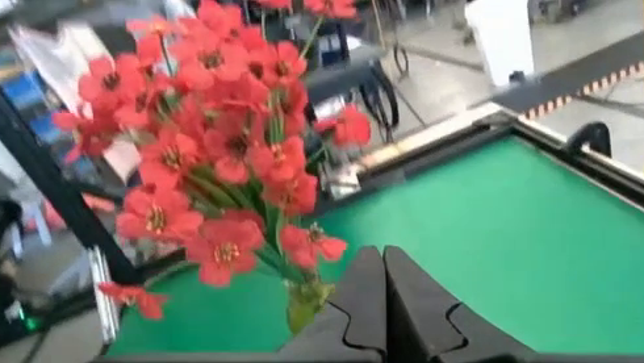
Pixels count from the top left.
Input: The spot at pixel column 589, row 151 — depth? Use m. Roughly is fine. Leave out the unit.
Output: 0.57
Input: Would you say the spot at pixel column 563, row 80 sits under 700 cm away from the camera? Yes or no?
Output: Yes
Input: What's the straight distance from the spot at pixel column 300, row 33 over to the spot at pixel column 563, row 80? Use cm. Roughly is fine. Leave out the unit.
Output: 322
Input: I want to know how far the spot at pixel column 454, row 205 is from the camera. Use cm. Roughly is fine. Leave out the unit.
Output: 62
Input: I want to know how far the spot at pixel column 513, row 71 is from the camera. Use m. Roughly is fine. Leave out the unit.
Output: 3.50
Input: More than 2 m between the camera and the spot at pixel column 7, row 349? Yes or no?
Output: No
